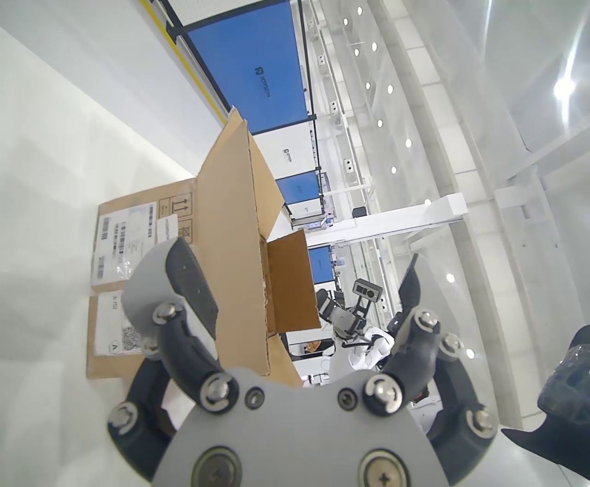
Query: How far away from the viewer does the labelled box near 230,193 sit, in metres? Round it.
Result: about 0.23 m
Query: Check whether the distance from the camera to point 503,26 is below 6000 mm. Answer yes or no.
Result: yes
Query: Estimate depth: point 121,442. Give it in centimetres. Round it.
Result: about 6 cm
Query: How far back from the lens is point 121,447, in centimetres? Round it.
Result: about 6 cm
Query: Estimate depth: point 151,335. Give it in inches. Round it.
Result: about 3 in
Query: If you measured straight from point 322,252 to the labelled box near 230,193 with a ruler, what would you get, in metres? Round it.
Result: about 6.73 m
